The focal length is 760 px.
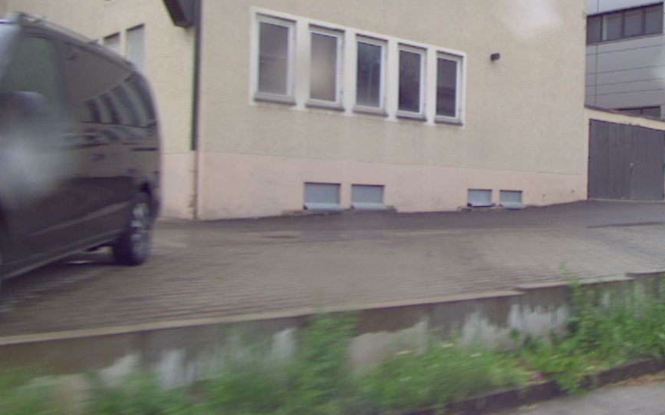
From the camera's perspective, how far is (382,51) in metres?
16.9

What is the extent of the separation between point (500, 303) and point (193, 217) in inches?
381

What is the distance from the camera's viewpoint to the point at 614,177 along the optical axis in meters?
22.5

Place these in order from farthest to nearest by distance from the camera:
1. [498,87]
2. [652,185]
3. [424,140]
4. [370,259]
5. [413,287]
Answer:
[652,185]
[498,87]
[424,140]
[370,259]
[413,287]

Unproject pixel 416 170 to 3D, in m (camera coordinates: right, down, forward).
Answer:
(1.95, -0.84, 17.55)

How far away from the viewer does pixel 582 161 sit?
21622mm

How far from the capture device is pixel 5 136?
4561mm

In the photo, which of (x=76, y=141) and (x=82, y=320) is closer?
(x=82, y=320)

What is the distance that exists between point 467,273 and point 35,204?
3917mm

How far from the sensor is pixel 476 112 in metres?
18.8

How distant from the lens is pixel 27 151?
4.64 m

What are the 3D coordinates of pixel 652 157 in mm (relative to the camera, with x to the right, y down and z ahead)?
(10420, -1546, 24003)

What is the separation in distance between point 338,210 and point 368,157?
1.45m

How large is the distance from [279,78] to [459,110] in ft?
16.3

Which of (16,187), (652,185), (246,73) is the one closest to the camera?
(16,187)

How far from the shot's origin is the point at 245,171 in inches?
583

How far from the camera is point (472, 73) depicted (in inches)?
735

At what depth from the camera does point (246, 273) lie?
6921 millimetres

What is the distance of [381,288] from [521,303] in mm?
1117

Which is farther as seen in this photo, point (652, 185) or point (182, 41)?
point (652, 185)

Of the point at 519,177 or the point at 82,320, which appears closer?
the point at 82,320

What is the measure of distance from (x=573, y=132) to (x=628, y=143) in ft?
9.61

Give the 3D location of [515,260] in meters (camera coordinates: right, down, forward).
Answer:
(2.02, 0.57, 8.29)
